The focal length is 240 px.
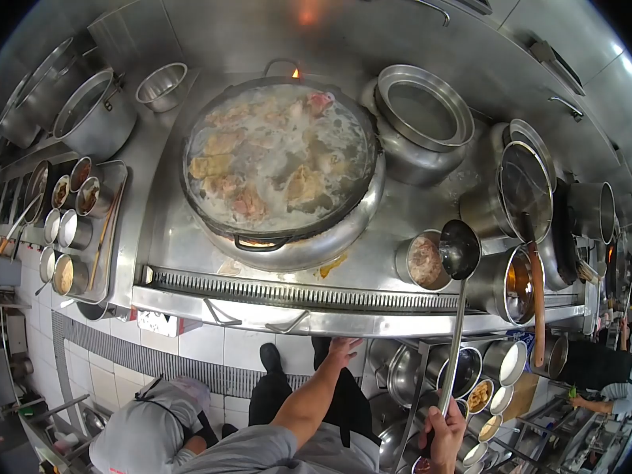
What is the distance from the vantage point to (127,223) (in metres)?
0.537

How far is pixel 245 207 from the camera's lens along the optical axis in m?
0.450

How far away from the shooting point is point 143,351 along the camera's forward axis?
1.117 metres

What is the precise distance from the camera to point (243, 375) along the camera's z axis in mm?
1258

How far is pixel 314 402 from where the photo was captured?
390mm

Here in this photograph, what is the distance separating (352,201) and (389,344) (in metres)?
0.769

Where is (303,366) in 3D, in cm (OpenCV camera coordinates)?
(-7.0, 72.8, 122.8)

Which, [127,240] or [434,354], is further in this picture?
[434,354]

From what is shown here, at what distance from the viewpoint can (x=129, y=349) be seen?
3.618 feet

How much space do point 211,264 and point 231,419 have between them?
114.2cm

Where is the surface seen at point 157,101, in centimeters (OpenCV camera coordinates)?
(-51.5, -45.6, 58.1)

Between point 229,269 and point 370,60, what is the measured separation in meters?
0.807

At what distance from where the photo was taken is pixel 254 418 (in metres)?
0.536

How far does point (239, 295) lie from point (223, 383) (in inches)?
39.23

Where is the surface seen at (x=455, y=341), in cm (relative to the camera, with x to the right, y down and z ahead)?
(26.9, 19.4, 37.8)

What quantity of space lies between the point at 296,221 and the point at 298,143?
182mm

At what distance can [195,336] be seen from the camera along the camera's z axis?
1.194 m

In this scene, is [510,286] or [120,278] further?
[510,286]

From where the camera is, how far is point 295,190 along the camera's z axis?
479 millimetres

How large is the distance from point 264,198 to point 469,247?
48.8 cm
